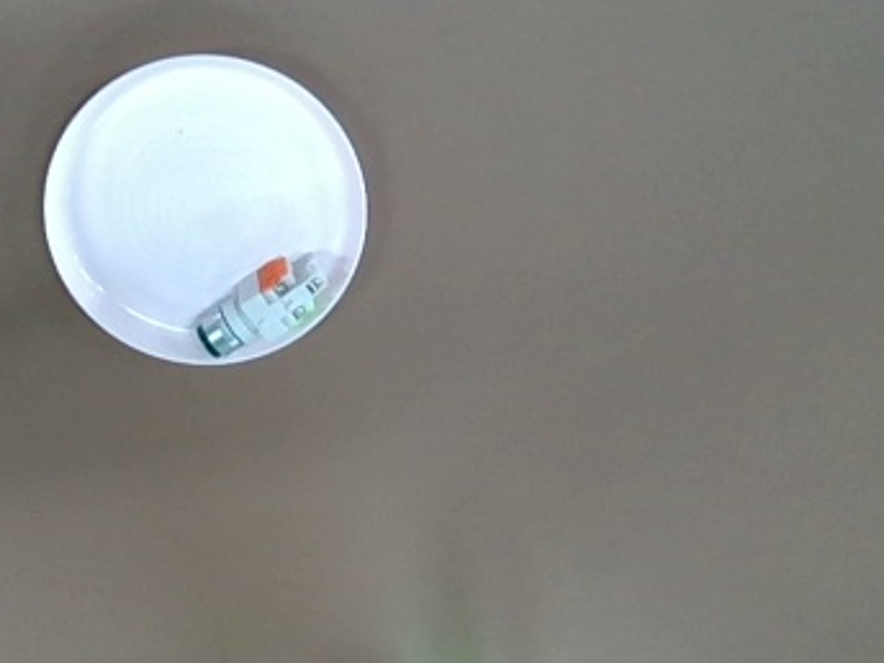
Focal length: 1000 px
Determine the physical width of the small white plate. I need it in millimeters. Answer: 185
